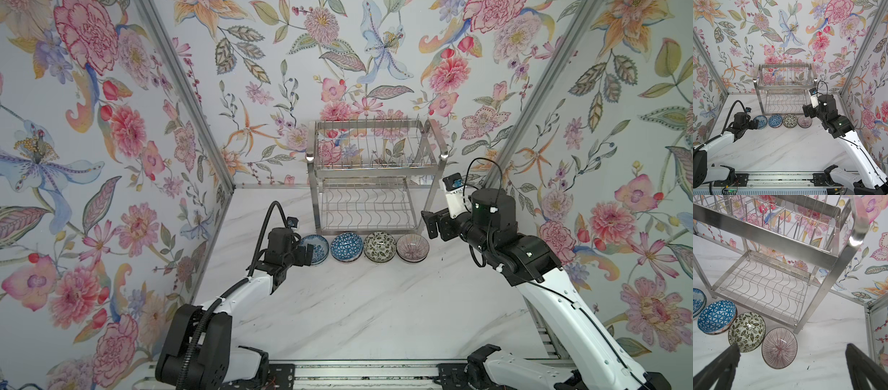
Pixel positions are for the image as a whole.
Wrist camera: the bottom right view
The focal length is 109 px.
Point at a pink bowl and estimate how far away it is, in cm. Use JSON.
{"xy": [779, 347], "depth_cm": 38.7}
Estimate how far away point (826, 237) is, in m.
0.49
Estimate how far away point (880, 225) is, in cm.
39.2
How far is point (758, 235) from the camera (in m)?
0.20
